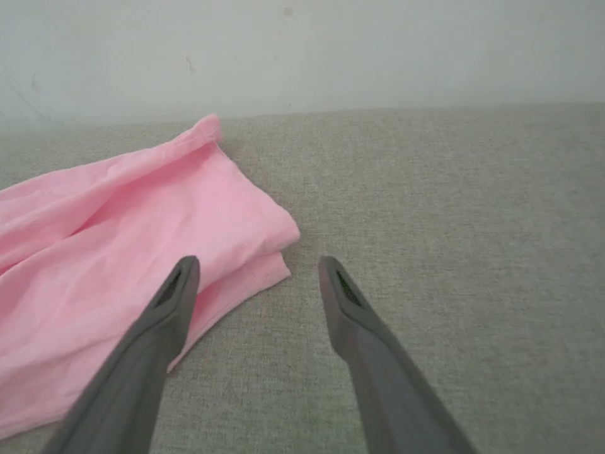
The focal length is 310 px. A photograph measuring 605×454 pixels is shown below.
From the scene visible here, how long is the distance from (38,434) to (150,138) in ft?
0.795

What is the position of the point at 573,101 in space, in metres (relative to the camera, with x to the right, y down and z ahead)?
(0.348, -0.161, 0.431)

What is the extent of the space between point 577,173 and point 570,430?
0.177 meters

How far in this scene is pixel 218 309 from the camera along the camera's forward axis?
0.513ft

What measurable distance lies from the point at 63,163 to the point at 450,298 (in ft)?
1.043

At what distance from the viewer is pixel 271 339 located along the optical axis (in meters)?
0.151

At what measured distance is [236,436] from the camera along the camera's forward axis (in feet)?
0.412

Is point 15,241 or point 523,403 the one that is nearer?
point 523,403

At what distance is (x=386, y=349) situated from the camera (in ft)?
0.261

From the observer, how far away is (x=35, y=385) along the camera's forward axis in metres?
0.121

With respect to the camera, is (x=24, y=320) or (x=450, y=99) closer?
(x=24, y=320)

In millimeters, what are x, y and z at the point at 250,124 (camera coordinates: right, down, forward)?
(-49, -96, 287)

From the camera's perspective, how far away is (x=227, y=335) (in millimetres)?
152

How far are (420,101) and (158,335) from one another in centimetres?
44.4

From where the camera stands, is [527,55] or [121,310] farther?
[527,55]

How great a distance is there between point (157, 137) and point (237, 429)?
254 millimetres

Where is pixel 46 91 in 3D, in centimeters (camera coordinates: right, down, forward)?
(-35.5, -19.1, 38.3)

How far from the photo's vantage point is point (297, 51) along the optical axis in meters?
0.365

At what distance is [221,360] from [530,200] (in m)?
0.213

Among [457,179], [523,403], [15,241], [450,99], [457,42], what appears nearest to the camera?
[523,403]

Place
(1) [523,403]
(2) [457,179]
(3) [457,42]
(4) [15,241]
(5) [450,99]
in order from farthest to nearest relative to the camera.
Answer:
(5) [450,99], (3) [457,42], (2) [457,179], (4) [15,241], (1) [523,403]

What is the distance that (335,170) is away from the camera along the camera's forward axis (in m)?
0.236

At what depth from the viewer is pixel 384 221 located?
0.662 feet
